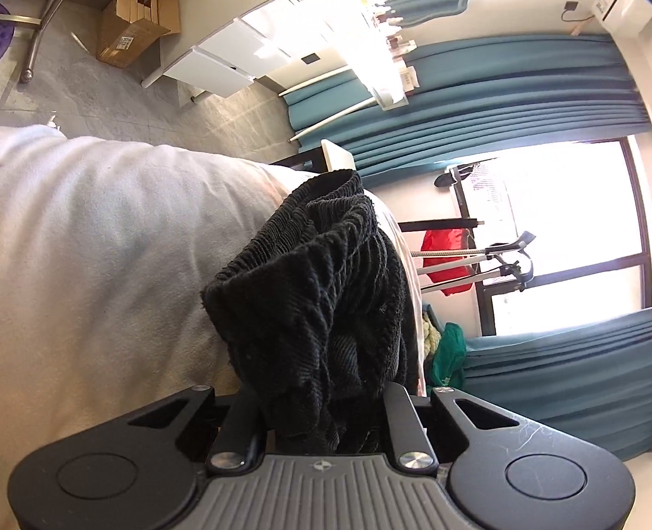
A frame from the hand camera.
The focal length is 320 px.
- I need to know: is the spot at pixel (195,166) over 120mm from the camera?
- yes
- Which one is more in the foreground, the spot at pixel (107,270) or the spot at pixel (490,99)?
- the spot at pixel (107,270)
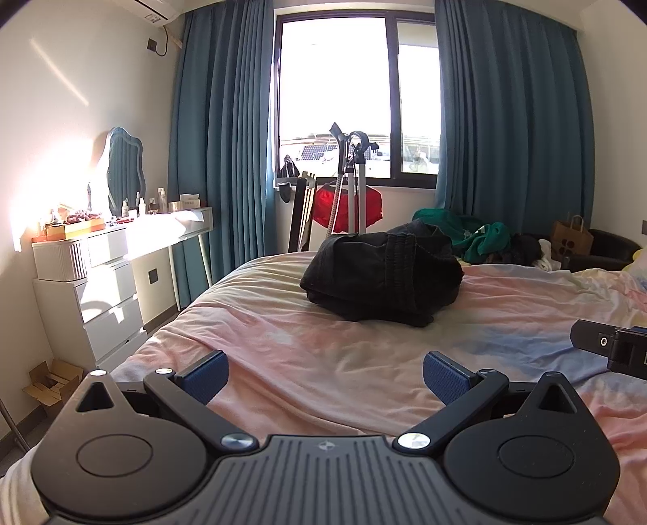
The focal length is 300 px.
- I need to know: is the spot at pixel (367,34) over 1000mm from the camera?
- yes
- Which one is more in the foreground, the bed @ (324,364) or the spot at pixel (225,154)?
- the bed @ (324,364)
